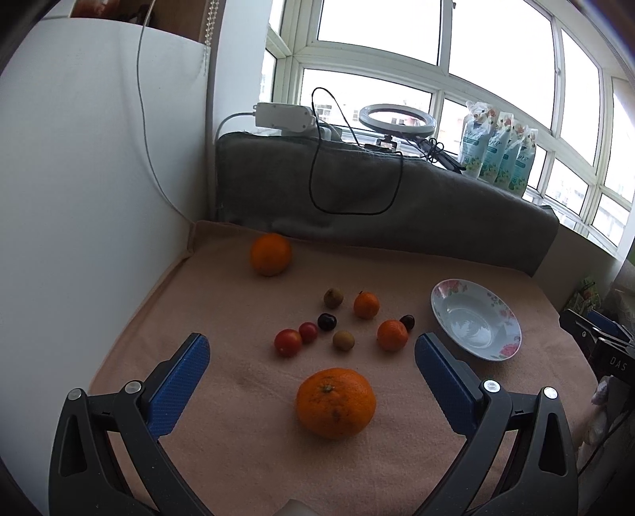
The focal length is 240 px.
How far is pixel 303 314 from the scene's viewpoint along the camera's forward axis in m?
0.327

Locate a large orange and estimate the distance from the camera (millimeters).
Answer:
(335, 402), 179 millimeters

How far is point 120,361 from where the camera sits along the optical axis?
8.18 inches

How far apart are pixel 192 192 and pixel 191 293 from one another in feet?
0.601

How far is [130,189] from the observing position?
22.6cm

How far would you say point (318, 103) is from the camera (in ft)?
3.247

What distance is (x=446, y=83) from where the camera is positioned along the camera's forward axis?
31.25 inches

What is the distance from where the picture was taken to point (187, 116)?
304 mm

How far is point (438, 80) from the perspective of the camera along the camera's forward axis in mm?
793

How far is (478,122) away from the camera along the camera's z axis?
1.523 feet

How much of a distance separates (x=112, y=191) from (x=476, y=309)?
0.557 m

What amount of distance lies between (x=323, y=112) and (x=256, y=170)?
83.7cm

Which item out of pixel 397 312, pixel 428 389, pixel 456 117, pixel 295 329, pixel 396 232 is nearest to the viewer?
pixel 428 389

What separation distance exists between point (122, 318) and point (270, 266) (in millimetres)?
235

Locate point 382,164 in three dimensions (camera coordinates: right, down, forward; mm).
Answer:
(120, -172, 384)

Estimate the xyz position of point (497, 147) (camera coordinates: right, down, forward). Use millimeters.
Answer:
(511, -322, 471)

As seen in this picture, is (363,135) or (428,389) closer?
(428,389)

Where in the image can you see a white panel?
[87, 199]

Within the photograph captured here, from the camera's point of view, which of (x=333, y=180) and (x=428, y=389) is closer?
(x=428, y=389)
